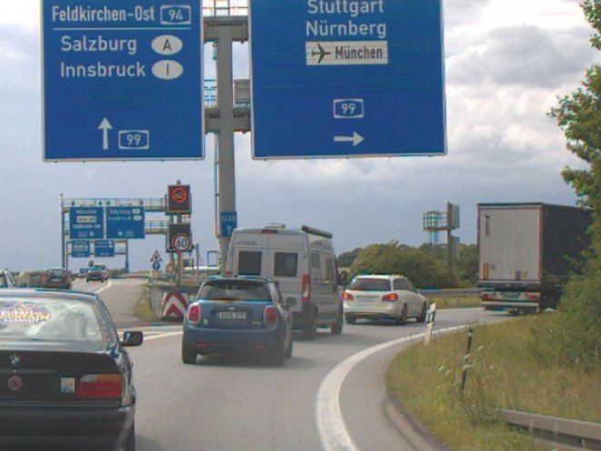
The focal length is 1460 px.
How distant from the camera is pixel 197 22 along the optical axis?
52172 millimetres

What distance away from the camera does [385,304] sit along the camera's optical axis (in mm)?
44976

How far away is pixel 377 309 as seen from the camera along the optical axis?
45018mm

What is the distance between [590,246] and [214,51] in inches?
1169

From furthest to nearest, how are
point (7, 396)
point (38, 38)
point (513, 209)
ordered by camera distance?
1. point (513, 209)
2. point (38, 38)
3. point (7, 396)

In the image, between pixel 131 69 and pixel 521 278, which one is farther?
pixel 521 278

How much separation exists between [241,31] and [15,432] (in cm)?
4391

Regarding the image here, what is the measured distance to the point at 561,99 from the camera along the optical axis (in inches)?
1012

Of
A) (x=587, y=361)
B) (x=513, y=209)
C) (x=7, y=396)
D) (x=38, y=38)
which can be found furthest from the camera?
(x=513, y=209)

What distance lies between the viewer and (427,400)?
1669cm

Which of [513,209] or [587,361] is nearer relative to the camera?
[587,361]

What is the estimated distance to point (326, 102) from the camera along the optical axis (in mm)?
52765

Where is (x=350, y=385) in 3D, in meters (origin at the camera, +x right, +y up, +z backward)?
(0.67, -2.08, -20.14)

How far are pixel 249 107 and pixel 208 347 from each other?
93.7 ft

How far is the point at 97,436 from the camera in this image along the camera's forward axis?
958 centimetres

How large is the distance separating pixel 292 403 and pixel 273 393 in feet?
4.80

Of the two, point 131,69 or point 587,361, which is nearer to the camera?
point 587,361

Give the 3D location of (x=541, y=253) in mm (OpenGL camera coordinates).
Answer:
(8783, -1003, -55032)

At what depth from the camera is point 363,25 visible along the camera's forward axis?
53.1 meters

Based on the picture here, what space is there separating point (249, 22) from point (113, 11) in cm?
486

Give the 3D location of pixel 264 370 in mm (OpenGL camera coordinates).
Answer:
(-571, -2170, -23004)

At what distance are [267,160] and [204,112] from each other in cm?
284

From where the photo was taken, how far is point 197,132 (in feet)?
171
